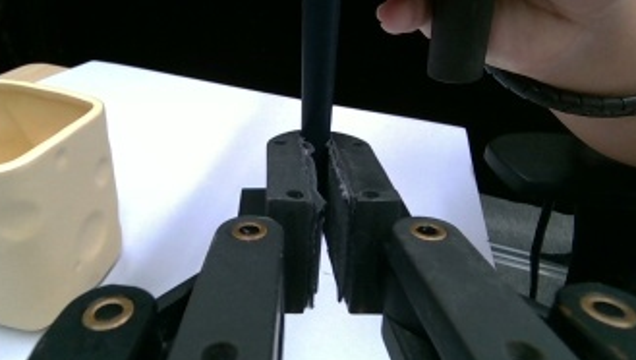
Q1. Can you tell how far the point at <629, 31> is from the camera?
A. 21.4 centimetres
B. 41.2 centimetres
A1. A. 21.4 centimetres

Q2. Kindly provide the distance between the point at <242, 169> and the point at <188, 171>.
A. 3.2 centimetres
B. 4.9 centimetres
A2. B. 4.9 centimetres

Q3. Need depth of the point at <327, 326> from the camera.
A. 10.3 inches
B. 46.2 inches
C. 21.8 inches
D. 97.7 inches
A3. A. 10.3 inches

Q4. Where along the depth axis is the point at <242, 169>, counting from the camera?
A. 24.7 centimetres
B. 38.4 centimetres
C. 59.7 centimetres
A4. B. 38.4 centimetres

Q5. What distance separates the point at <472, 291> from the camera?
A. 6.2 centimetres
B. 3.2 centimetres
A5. A. 6.2 centimetres

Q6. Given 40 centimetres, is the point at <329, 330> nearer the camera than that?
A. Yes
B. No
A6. A. Yes

